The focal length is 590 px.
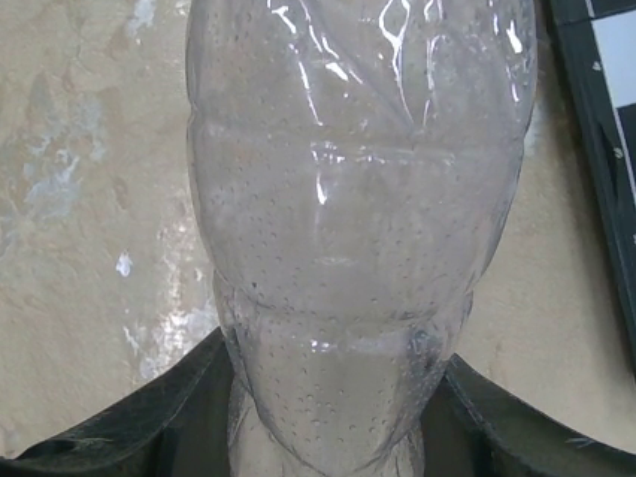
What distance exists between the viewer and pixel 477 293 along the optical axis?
0.252 meters

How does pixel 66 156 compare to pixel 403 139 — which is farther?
pixel 66 156

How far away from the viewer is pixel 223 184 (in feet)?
0.273

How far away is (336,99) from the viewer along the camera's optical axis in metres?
0.076

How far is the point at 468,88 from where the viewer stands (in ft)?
0.258

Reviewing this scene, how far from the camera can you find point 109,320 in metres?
0.254

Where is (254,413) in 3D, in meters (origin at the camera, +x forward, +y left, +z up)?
(0.098, 0.011, -0.029)

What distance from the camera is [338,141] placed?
77mm

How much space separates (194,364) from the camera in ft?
0.370

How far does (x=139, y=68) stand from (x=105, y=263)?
0.085 metres

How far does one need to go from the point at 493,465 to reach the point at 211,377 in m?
0.056

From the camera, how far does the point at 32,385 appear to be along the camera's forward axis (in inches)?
10.01

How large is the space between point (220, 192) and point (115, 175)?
0.614 ft

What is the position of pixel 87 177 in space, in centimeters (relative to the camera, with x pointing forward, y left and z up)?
(25.5, 9.9, 2.6)

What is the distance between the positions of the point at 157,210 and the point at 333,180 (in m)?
0.191

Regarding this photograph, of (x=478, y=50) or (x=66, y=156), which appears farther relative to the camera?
(x=66, y=156)

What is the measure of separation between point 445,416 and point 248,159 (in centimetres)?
5.3

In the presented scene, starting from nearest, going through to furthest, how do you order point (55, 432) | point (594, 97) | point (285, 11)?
point (285, 11)
point (594, 97)
point (55, 432)

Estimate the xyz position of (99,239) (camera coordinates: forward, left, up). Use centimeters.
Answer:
(25.5, 9.4, -0.1)

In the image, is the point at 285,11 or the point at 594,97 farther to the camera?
the point at 594,97

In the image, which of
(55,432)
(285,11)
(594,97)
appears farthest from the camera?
(55,432)

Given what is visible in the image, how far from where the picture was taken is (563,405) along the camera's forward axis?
251mm
